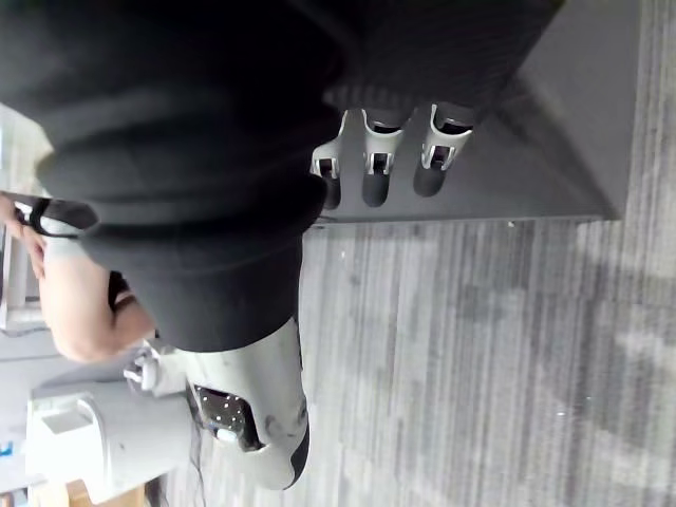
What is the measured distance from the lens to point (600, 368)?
503mm

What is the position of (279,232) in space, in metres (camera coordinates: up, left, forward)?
(0.007, 0.010, 0.066)

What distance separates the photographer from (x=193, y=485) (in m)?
1.51

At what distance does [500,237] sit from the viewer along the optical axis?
0.62m

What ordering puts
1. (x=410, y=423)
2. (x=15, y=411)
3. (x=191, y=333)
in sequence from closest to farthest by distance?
(x=191, y=333)
(x=410, y=423)
(x=15, y=411)

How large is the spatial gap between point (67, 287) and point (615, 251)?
1194mm

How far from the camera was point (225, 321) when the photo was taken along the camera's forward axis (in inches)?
4.09

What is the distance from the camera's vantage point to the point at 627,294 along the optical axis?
1.588ft

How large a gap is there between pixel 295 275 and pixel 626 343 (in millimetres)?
598

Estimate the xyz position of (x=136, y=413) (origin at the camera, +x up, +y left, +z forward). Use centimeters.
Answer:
(-66.1, 85.1, 142.6)

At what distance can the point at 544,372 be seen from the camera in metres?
0.56

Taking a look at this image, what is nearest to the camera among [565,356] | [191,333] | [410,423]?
[191,333]

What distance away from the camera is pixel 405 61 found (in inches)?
2.31

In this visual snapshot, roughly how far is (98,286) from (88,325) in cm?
11.2

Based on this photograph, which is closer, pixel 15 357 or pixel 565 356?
pixel 565 356

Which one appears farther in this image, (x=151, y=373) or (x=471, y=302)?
(x=151, y=373)

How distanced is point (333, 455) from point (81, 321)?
30.86 inches

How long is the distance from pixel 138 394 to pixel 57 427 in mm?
302

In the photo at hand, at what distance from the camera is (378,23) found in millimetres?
52

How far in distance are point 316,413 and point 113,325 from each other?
2.120ft

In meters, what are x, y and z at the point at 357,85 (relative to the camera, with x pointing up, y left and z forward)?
(0.034, -0.005, 0.061)

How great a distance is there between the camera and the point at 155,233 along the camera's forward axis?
0.200 ft

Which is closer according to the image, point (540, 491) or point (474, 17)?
point (474, 17)
